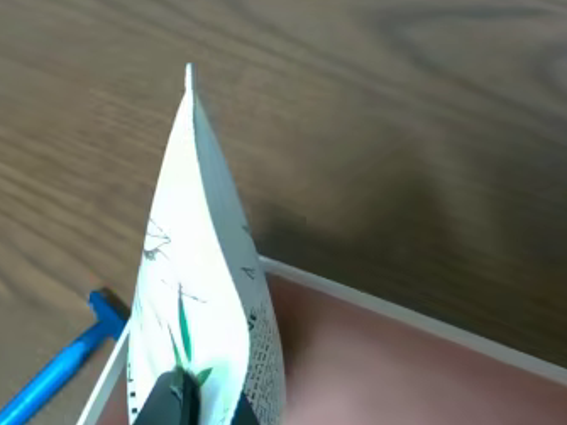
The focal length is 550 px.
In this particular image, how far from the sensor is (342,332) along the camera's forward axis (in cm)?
25.4

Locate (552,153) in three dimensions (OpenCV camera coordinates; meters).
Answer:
(0.143, -0.032, 0.324)

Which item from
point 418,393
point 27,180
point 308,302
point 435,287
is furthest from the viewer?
point 27,180

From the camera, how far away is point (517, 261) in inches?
11.75

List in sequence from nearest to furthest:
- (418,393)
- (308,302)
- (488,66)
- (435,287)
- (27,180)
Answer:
(308,302) < (418,393) < (435,287) < (27,180) < (488,66)

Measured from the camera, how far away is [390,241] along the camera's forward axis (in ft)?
0.99

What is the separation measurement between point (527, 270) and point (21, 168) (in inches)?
11.29

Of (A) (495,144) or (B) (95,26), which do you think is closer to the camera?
(A) (495,144)

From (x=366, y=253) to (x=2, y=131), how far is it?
0.23 m

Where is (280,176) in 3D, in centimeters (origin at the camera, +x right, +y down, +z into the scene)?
(-0.3, -2.0, 31.6)

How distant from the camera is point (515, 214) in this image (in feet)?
1.01

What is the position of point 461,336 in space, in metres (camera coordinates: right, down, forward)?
(0.060, 0.042, 0.200)

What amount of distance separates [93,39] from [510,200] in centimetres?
27.3

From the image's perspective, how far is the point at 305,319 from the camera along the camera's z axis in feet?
0.83

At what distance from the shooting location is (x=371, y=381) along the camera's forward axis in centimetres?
27.1

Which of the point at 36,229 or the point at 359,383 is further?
the point at 36,229

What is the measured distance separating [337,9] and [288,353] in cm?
22.2

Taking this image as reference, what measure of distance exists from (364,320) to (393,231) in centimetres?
9.3

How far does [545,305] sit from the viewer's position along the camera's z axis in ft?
0.95

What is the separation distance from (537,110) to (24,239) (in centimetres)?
30.0

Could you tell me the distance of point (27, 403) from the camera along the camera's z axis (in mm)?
250

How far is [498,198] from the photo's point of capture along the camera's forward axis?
1.025 ft

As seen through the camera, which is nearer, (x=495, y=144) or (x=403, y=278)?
(x=403, y=278)
